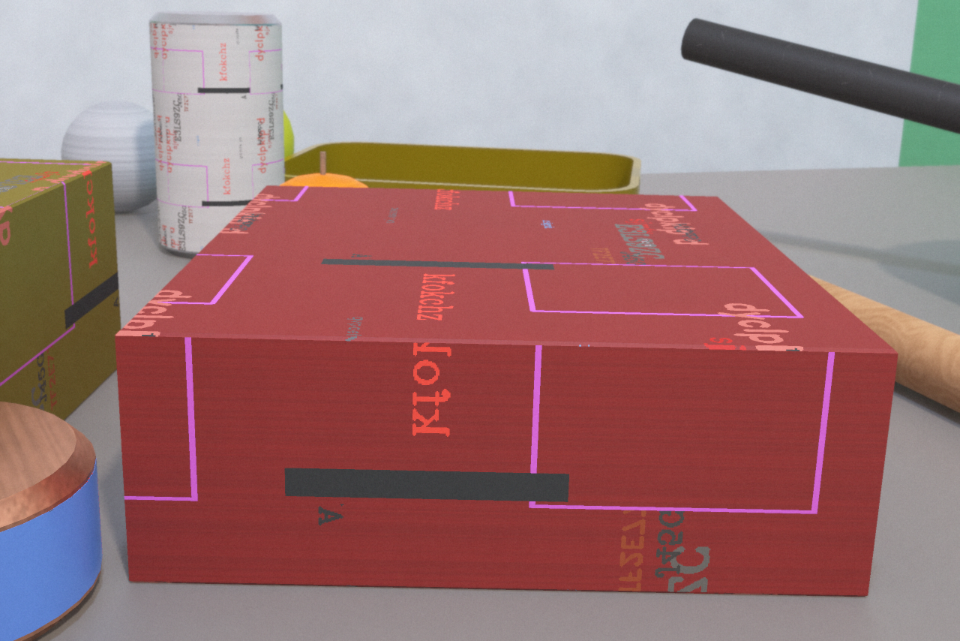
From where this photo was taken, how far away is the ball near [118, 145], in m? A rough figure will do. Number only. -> 0.70
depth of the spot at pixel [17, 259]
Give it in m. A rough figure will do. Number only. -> 0.35
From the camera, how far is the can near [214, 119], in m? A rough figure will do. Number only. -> 0.59
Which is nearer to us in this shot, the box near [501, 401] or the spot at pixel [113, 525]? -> box near [501, 401]
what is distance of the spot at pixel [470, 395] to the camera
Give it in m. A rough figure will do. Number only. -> 0.27
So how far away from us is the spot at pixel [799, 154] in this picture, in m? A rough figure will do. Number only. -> 1.12
